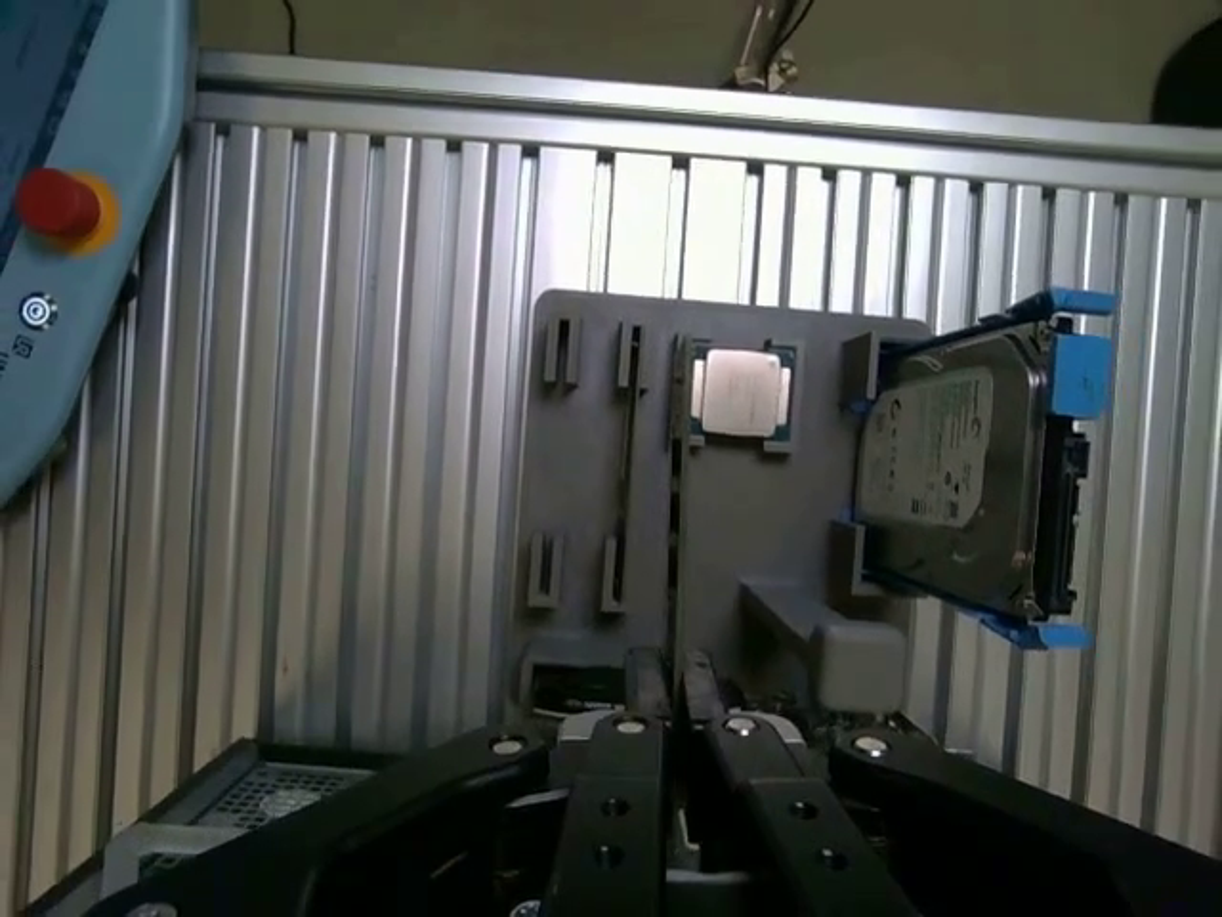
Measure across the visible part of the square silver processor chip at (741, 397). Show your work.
Actual size ≈ 4.3 cm
Edge pixels: (741, 350), (741, 436)
Size in the image = 436 − 350 = 86 px
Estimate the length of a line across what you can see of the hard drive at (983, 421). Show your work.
Actual size ≈ 10.6 cm
Edge pixels: (954, 600), (1000, 318)
Size in the image = √((1000 − 954)² + (600 − 318)²) = 286 px
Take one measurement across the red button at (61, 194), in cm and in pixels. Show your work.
Actual size ≈ 2.8 cm
Edge pixels: (52, 235), (66, 173)
Size in the image = √((66 − 52)² + (235 − 173)²) = 64 px
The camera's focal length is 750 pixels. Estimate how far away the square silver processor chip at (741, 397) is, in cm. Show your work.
Distance from the camera = focal length × actual size / size in the image = 750 × 4.3 / 86 = 37.5 cm
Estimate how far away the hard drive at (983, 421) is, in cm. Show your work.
Distance from the camera = focal length × actual size / size in the image = 750 × 10.6 / 286 = 27.8 cm
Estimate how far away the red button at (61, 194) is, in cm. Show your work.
Distance from the camera = focal length × actual size / size in the image = 750 × 2.8 / 64 = 32.8 cm
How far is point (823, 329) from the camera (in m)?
0.391
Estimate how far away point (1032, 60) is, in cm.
127.0
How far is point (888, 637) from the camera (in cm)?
25.3
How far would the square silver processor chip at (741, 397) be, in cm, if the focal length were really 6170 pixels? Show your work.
Distance from the camera = focal length × actual size / size in the image = 6170 × 4.3 / 86 = 308.5 cm
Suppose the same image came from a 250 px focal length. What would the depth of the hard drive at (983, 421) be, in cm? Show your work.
Distance from the camera = focal length × actual size / size in the image = 250 × 10.6 / 286 = 9.3 cm
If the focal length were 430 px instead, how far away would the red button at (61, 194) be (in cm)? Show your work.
Distance from the camera = focal length × actual size / size in the image = 430 × 2.8 / 64 = 18.8 cm
